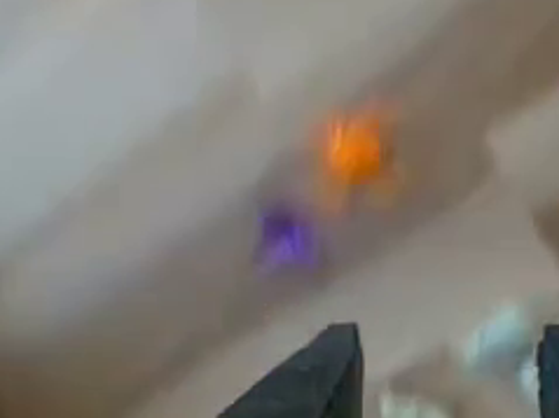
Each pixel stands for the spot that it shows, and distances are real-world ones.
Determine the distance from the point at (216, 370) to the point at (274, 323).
2.6 cm
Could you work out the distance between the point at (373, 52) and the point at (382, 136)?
2.4 cm
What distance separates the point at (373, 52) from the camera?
21.4 cm
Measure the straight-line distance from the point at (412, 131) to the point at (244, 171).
5.3 cm
